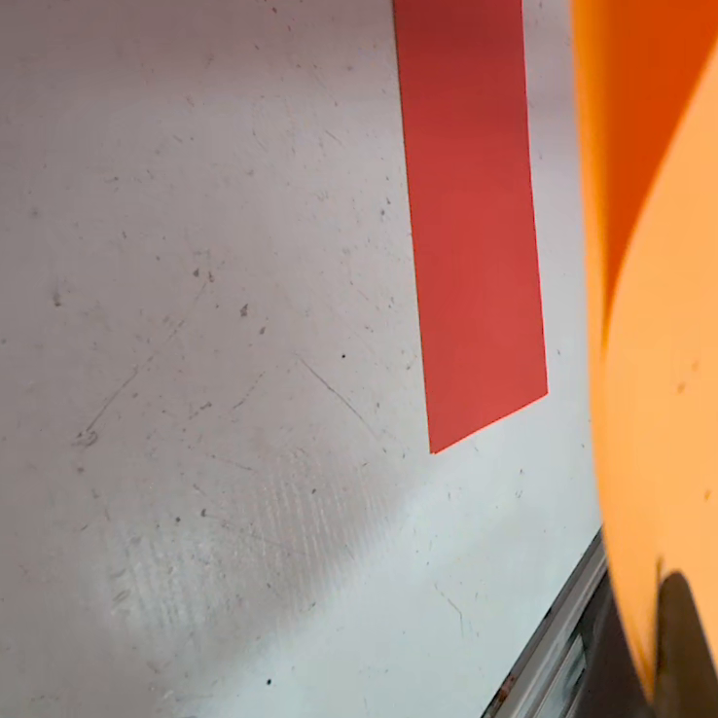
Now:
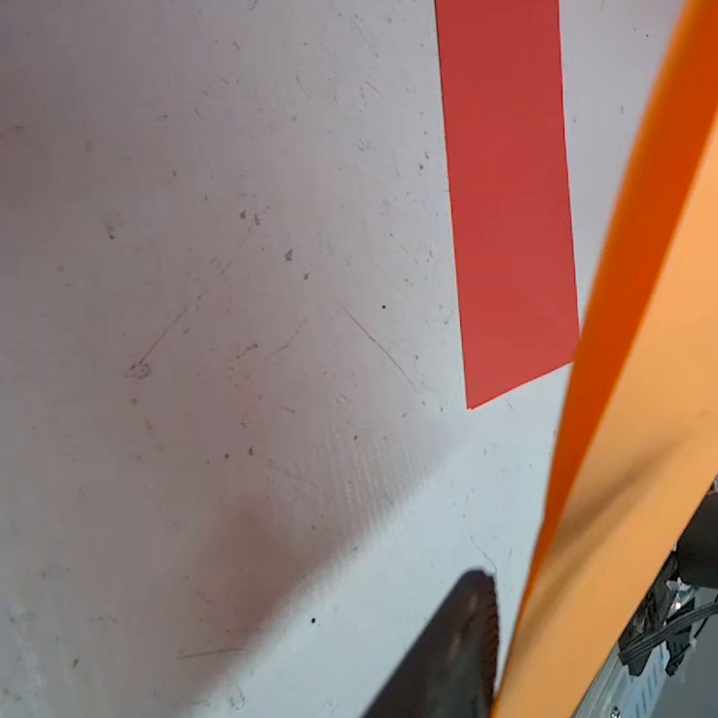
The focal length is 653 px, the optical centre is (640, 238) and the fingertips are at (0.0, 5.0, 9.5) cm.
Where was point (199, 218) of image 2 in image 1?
[150, 279]
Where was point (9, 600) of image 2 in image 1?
out of view
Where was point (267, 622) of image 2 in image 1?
[219, 687]
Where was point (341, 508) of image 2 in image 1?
[298, 564]
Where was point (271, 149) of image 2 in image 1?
[226, 204]
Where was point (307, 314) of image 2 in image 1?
[264, 369]
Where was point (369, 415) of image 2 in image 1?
[327, 467]
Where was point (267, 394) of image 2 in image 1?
[221, 453]
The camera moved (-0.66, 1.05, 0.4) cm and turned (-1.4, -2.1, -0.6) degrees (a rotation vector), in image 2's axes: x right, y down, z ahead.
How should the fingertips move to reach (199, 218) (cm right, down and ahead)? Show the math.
Match in image 1: (150, 279)
Lens distortion: small, but non-square pixels can throw off triangulation
Depth by eye: about 19.4 cm
Right of the camera = (x - centre x) * depth / focal length = (199 - 640) * 19.4 / 653 = -13.1 cm
Down from the camera = (y - centre y) * depth / focal length = (218 - 238) * 19.4 / 653 = -0.6 cm
Offset = (right, down, depth) - fingertips = (-13.1, -0.6, 19.4) - (0.0, 5.0, 9.5) = (-13.1, -5.6, 9.9) cm
Between the fingers? no
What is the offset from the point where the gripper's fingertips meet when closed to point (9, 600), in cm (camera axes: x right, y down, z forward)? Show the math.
Match in image 1: out of view, so can't triangulate
Depth by eye: about 15.0 cm
Right of the camera: about -14.6 cm
Down from the camera: about 7.8 cm
Offset = (right, down, depth) - fingertips = (-14.6, 7.8, 15.0) - (0.0, 5.0, 9.5) = (-14.6, 2.8, 5.5) cm
Between the fingers? no
